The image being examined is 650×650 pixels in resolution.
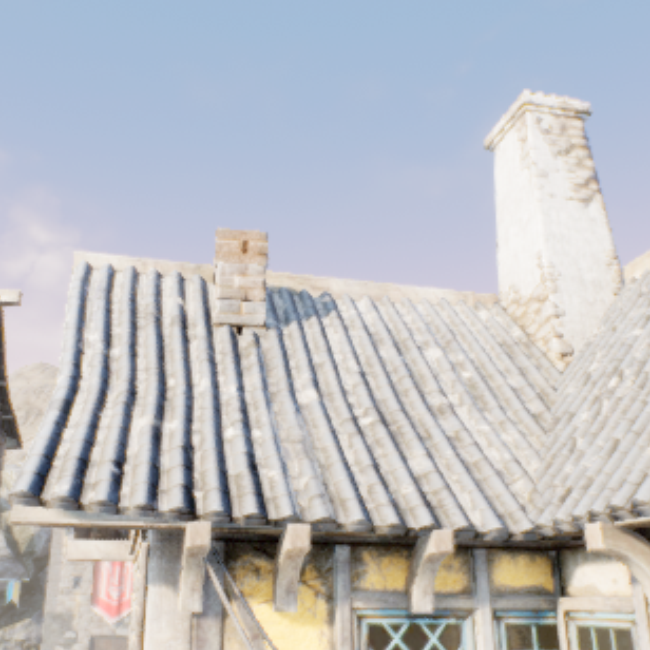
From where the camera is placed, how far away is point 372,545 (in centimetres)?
493

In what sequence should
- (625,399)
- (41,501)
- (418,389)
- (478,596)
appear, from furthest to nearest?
(418,389), (625,399), (478,596), (41,501)

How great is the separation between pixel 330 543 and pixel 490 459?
63.3 inches

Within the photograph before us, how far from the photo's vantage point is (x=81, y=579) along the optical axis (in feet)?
139

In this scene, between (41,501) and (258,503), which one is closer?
(41,501)

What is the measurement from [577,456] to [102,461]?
3.48 m

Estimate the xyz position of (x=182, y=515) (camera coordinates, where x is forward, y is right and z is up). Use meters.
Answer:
(4.20, -0.92, -1.24)

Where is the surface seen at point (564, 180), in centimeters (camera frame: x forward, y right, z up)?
(835, 276, 165)

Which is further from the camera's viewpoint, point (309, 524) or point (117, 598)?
point (117, 598)

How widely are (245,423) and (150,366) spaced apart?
1095 millimetres

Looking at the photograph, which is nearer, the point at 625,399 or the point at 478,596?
the point at 478,596

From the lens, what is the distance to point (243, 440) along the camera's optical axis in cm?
493

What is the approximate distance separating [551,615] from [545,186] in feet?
16.2

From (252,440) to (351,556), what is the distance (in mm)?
1121

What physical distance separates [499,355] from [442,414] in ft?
5.05

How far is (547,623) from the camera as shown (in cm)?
509

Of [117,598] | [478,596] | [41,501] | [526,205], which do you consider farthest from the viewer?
[117,598]

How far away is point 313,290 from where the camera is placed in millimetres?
7873

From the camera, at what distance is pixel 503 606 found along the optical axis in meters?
5.01

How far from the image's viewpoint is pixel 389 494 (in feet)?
15.6

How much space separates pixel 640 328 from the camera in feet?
20.8

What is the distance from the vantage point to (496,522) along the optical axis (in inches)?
187

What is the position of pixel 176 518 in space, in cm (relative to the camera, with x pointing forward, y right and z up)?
(420, -97, -126)
